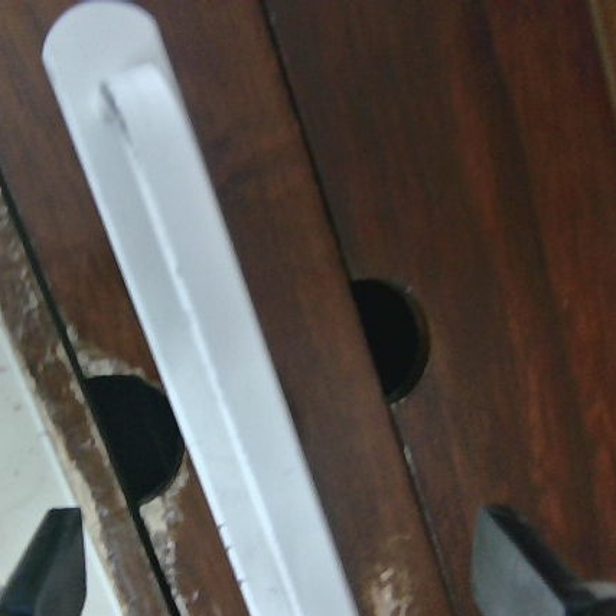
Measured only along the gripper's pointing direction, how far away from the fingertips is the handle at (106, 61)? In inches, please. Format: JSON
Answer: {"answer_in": 1.1}
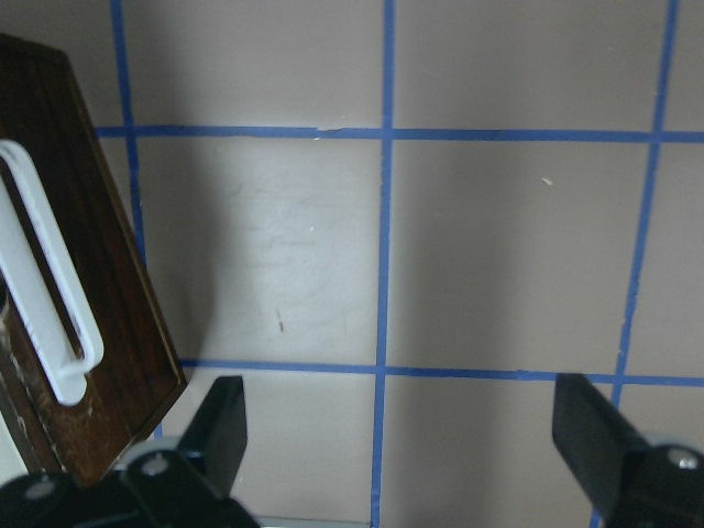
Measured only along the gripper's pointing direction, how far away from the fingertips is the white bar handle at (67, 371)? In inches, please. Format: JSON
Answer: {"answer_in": 7.0}
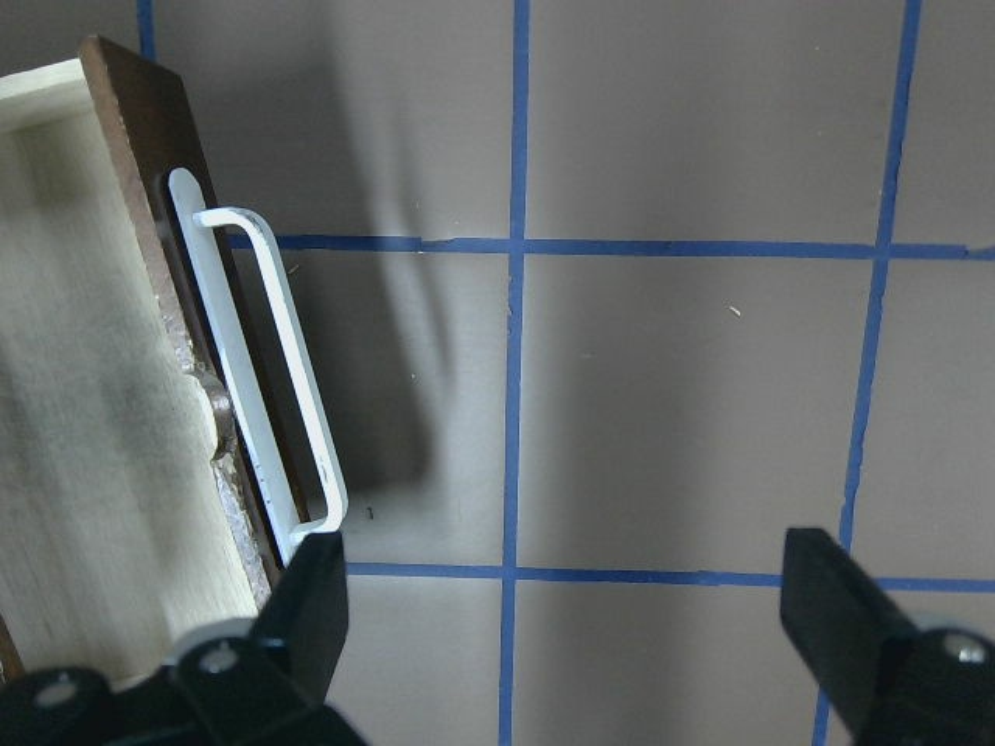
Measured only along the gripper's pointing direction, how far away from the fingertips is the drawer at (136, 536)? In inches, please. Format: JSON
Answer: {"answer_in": 8.8}
